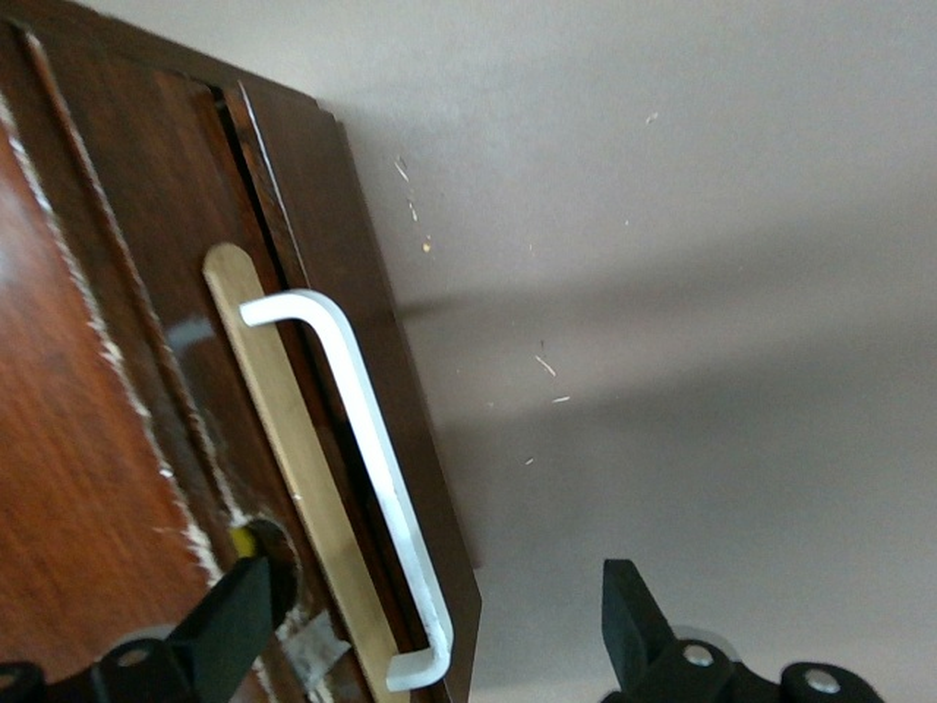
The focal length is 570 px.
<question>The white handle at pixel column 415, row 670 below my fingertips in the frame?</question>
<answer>yes</answer>
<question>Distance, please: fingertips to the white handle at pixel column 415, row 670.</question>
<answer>8.5 cm</answer>
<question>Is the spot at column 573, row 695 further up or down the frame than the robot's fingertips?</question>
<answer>down</answer>
